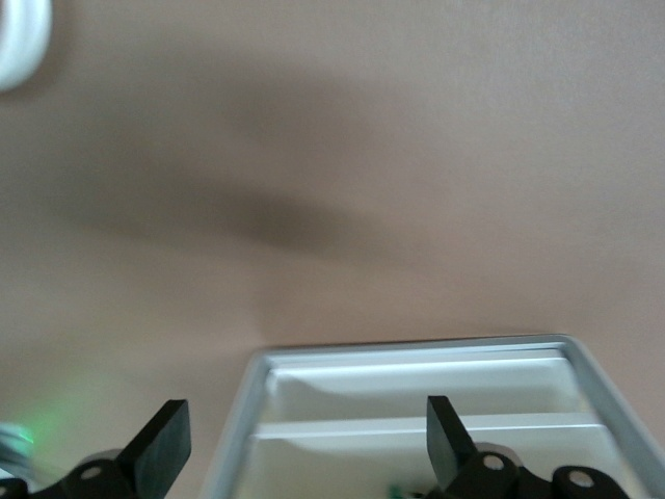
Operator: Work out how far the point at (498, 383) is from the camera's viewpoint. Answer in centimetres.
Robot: 34.3 centimetres
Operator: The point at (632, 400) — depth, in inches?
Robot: 14.7 inches
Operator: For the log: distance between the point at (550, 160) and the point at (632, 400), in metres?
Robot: 0.256 metres
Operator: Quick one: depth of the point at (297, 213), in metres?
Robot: 0.315 metres
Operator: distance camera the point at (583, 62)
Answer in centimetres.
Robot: 25.0 centimetres
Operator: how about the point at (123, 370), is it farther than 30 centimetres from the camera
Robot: Yes
